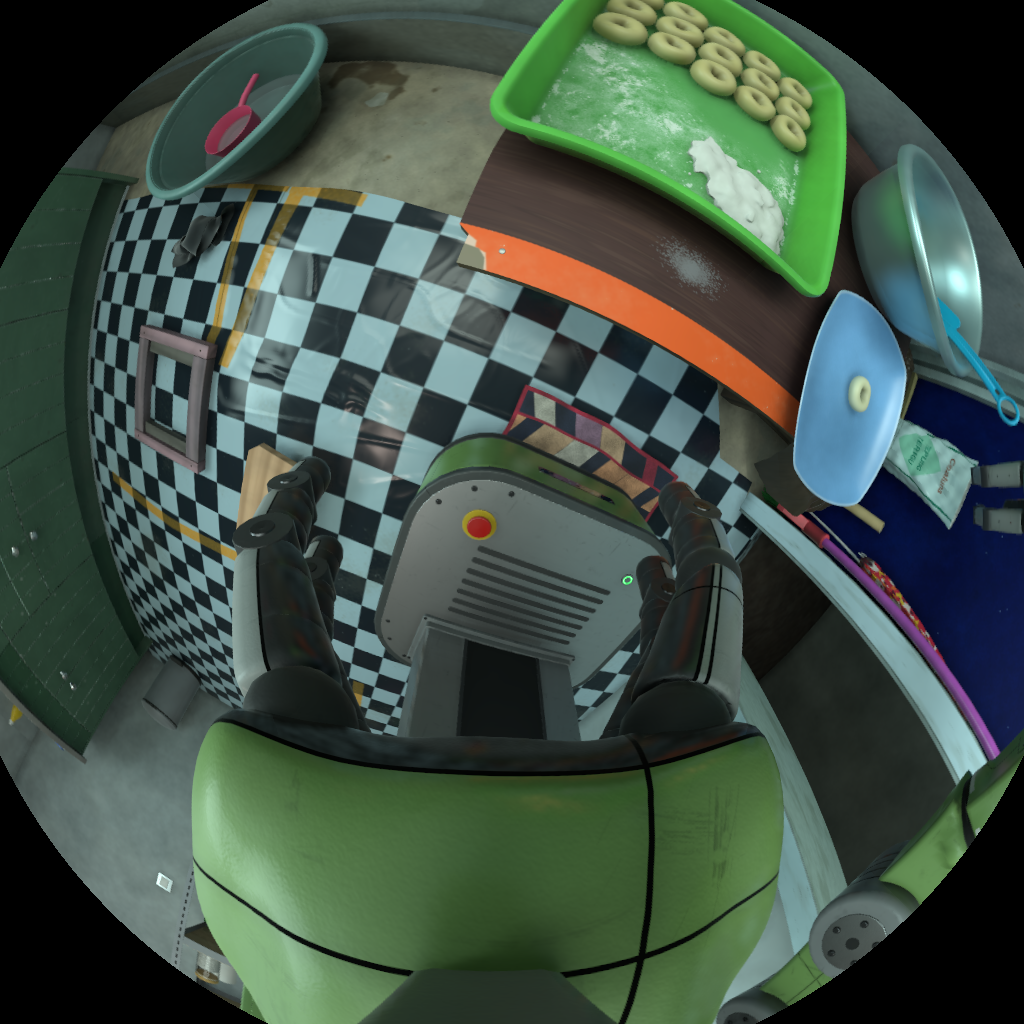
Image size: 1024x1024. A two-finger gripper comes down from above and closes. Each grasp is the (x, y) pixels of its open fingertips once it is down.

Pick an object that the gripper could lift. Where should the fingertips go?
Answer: [[459, 525], [500, 526]]

